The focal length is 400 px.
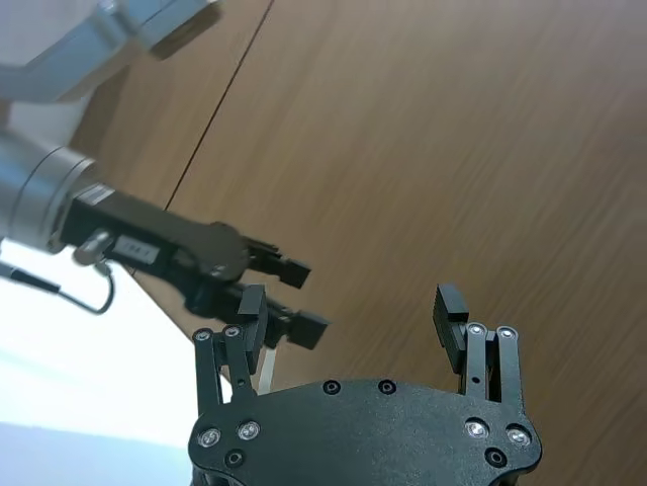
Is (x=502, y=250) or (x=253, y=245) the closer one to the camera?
(x=253, y=245)

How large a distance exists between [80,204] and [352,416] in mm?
178

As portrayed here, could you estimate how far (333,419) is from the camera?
10.7 cm

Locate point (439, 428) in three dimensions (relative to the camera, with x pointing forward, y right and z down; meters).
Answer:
(0.104, 0.030, 0.049)

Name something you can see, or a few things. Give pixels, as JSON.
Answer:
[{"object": "straw", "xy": [265, 372]}]

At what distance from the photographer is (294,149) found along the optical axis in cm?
77.5

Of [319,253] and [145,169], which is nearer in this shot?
[319,253]

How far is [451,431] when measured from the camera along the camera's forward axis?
10.3 centimetres

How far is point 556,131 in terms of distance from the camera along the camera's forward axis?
1.679 feet

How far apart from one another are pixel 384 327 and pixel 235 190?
1.516 ft

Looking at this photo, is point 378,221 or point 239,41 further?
point 239,41

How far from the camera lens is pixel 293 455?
0.10 meters

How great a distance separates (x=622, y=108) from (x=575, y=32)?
0.410ft

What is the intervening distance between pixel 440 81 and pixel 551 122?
17.7 centimetres

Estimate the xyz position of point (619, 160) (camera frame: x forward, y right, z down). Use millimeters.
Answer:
(470, 351, -98)

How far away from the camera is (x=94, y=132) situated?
154.2 centimetres

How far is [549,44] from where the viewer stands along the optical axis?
1.744ft

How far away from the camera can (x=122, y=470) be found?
0.36 m
